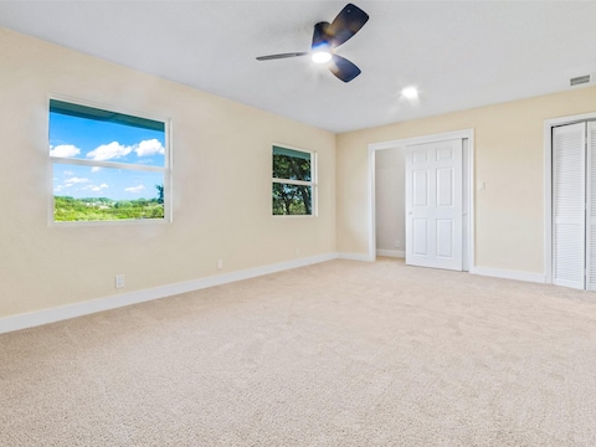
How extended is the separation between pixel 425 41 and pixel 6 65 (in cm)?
359

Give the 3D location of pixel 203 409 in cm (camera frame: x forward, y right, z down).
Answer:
(165, -48, 94)

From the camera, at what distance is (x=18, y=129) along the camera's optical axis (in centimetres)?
262

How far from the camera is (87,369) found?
199 centimetres

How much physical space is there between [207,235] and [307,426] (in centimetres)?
306

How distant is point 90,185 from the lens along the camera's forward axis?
10.3ft

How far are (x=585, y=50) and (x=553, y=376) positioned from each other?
311 cm

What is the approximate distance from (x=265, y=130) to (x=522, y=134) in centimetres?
358

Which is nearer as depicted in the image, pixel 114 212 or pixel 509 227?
pixel 114 212

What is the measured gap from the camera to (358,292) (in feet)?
13.5

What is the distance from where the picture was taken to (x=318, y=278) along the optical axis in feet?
16.0

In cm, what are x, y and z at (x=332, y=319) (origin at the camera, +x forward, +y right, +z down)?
(308, 29, 87)

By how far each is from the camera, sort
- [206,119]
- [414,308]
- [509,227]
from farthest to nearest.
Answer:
[509,227], [206,119], [414,308]

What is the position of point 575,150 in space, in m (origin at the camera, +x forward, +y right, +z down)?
(4.59, 3.45, -0.91)

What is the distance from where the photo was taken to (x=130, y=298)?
3.41 m

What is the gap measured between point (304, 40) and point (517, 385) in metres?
2.94

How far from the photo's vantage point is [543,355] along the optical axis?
243cm

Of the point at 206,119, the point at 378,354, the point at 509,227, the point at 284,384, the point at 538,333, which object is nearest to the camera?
the point at 284,384

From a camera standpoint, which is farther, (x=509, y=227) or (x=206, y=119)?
(x=509, y=227)

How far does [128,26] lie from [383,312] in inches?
134

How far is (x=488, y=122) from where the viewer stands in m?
5.20

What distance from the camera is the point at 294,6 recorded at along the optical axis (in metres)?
2.48

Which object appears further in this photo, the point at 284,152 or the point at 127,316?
the point at 284,152
